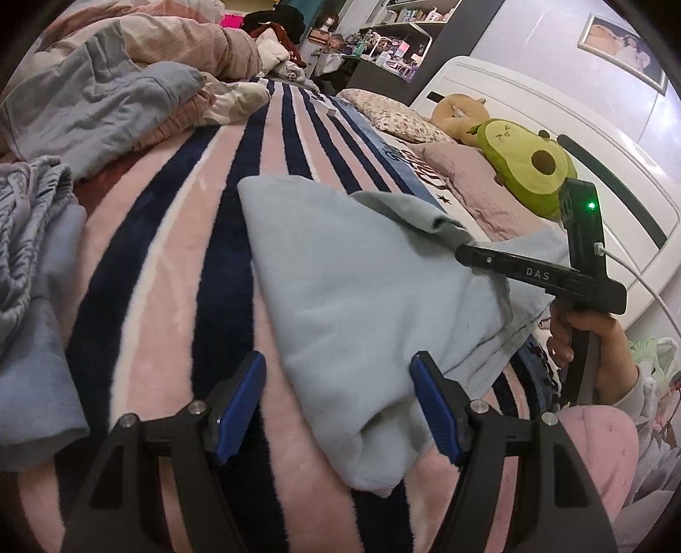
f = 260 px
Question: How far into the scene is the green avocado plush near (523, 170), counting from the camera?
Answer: ~22 in

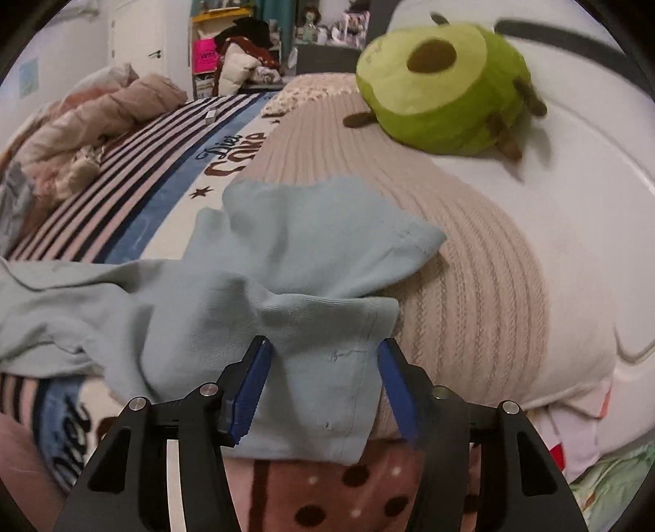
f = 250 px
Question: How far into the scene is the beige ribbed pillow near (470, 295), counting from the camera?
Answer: ~5 in

